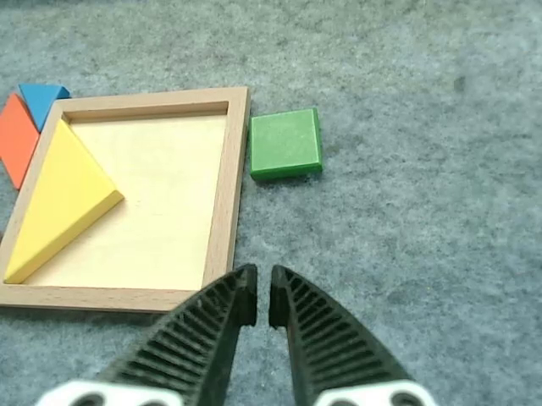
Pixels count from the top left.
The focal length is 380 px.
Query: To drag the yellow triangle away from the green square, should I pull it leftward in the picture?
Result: yes
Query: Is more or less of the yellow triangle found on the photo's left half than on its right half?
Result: more
